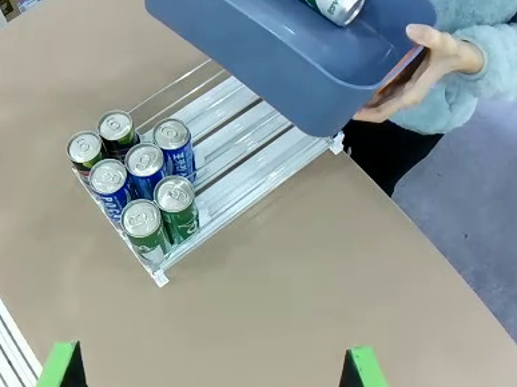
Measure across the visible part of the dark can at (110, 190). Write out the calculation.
Actual size ≈ 4.6 cm
Edge pixels: (99, 197), (129, 180)
Size in the image = sqrt((129 - 99)^2 + (197 - 180)^2) = 34 px
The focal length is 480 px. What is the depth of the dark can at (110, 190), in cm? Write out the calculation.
Depth = focal length * actual size / size in the image = 480 * 4.6 / 34 = 64.9 cm
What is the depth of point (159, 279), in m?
0.710
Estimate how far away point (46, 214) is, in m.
0.767
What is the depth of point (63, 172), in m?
0.793
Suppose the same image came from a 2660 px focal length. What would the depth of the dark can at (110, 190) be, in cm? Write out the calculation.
Depth = focal length * actual size / size in the image = 2660 * 4.6 / 34 = 359.9 cm
